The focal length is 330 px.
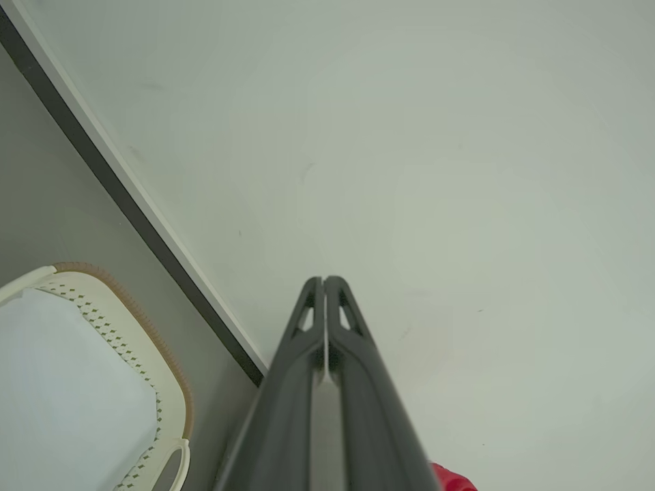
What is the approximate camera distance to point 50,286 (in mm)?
389

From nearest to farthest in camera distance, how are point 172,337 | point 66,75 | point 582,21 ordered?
point 582,21
point 66,75
point 172,337

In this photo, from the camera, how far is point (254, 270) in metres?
0.70

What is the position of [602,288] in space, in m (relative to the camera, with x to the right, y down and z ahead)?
(0.542, 0.086, 0.655)

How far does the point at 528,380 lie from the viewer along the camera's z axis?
2.665 ft

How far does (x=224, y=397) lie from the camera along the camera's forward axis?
0.77 m

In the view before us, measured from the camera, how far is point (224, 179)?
1.955 feet

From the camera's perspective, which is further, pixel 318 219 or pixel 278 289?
pixel 278 289

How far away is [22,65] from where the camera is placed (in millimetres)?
504

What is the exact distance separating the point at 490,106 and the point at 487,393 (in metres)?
0.71

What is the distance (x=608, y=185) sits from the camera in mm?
551

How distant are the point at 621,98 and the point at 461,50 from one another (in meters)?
0.25

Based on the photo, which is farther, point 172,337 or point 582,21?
point 172,337

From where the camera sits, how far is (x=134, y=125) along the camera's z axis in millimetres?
556

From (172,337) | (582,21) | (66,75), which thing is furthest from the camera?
(172,337)

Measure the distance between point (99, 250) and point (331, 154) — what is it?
17.16 inches

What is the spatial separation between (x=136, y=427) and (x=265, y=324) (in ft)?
1.19

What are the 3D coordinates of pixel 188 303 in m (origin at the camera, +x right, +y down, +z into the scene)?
(-0.314, 0.131, 0.742)

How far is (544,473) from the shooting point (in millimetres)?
1042

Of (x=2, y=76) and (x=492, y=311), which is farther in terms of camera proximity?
(x=492, y=311)

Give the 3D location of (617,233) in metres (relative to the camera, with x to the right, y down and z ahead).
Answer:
(0.515, -0.021, 0.592)

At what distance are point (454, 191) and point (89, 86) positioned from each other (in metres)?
0.63

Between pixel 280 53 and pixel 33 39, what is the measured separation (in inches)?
14.88
